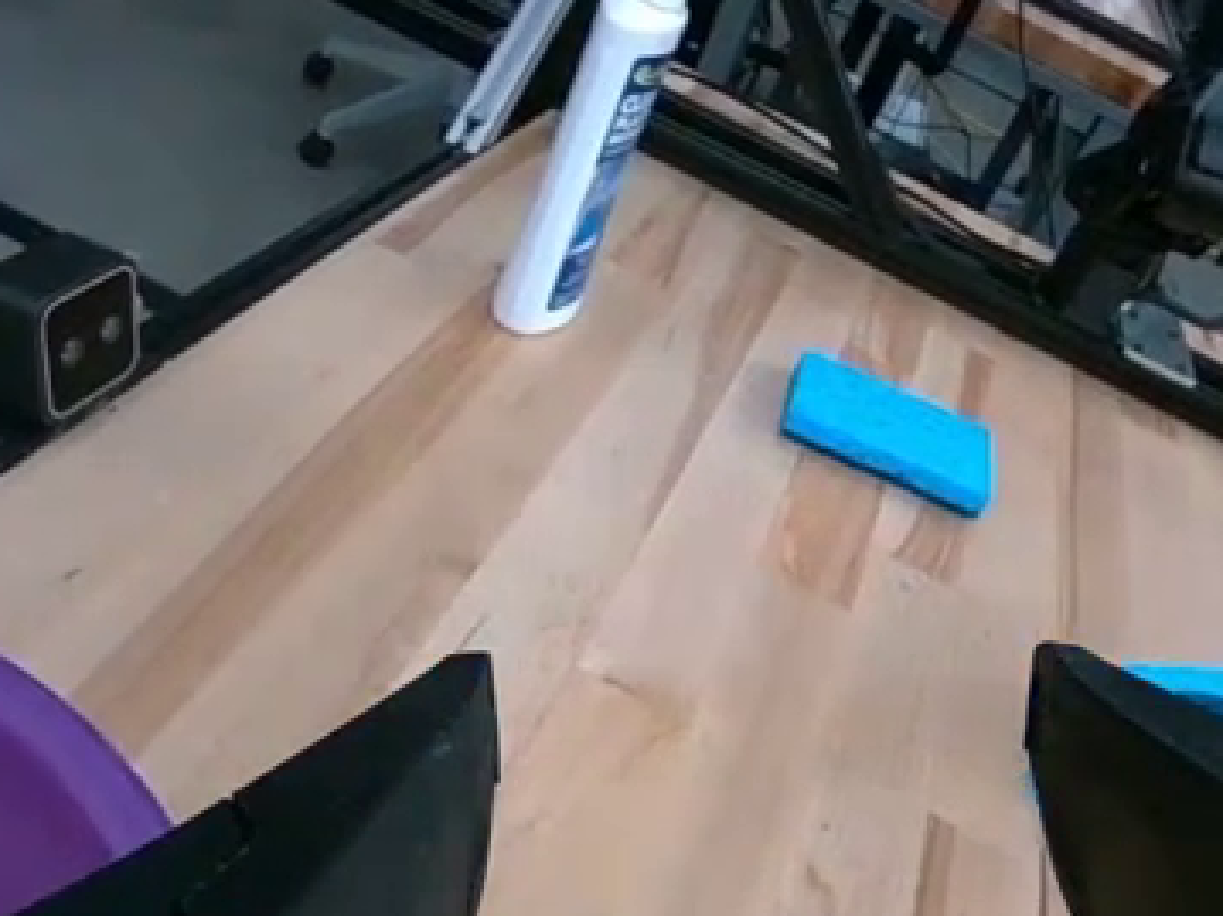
**Question:** Of the two sideways gaps around the blue sponge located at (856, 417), is the gap to the left border the larger one?
**Answer:** yes

**Question:** To approach the blue sponge, should a gripper at the image's centre head left or right in the picture?
**Answer:** right

